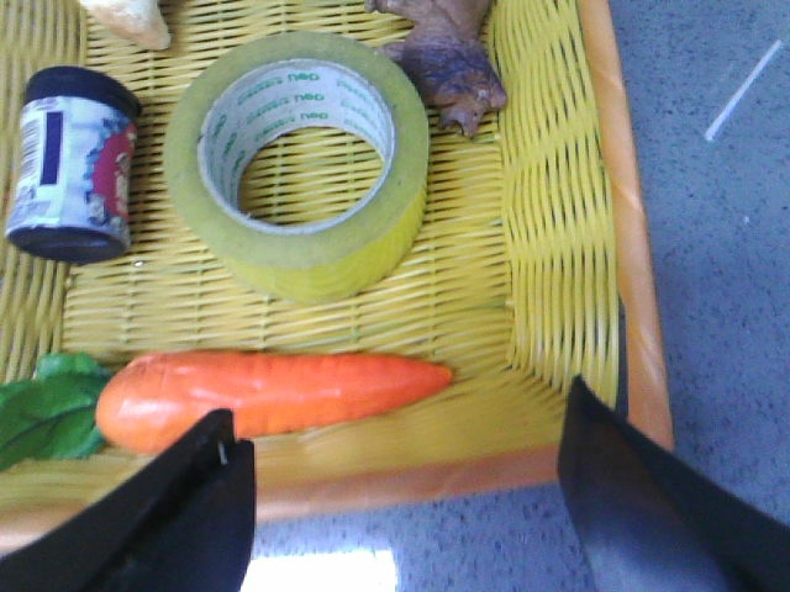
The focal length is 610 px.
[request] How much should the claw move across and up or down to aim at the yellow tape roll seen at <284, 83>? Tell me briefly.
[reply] 5.2 cm left and 5.8 cm up, then it's aligned.
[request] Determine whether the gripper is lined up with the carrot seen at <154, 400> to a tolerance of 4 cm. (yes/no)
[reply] No
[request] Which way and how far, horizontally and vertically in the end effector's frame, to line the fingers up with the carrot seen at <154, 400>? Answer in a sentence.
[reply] To center the carrot seen at <154, 400> on the tool axis, the gripper moves 9.4 cm left and 5.3 cm down.
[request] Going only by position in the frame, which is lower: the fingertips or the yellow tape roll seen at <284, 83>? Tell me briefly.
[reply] In the frame, the fingertips appear lower than the yellow tape roll seen at <284, 83>.
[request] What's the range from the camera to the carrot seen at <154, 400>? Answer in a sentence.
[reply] Its depth is about 23.3 cm.
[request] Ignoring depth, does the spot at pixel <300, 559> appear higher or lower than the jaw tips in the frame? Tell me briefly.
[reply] In the frame, the spot at pixel <300, 559> appears lower than the jaw tips.
